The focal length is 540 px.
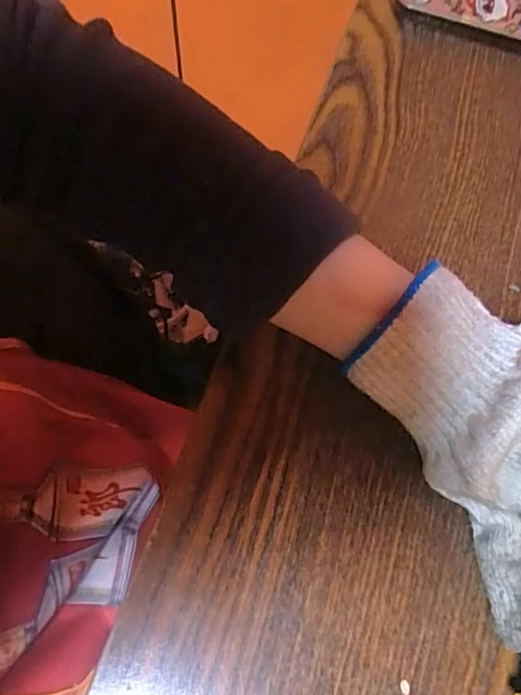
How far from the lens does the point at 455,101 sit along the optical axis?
0.289 m

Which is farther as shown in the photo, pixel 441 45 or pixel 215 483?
pixel 441 45

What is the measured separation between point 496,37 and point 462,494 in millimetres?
257

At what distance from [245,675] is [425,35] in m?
0.328

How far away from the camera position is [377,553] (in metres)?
0.210

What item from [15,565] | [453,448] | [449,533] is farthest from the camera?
[15,565]

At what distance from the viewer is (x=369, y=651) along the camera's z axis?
196 mm

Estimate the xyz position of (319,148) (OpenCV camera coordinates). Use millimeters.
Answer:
(31, -99, 279)

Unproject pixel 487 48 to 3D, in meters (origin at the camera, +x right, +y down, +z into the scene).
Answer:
(0.128, -0.166, 0.304)

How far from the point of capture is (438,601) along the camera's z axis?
203 mm

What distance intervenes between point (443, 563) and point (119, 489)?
0.250 m

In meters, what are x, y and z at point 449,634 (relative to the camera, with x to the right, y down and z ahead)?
(0.075, 0.114, 0.198)

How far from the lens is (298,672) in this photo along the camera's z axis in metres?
0.193

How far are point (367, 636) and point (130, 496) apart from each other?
0.749ft

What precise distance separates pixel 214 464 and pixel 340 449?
0.054m

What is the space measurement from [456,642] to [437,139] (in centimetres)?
24.1

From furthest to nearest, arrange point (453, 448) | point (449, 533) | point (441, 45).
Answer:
point (441, 45), point (449, 533), point (453, 448)

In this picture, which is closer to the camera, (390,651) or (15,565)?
(390,651)

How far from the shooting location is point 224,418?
227mm

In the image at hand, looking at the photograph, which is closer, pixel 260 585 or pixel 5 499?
pixel 260 585

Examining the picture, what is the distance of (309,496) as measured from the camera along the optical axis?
0.218 m

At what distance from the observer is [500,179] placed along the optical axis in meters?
0.277

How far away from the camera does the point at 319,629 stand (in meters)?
0.199
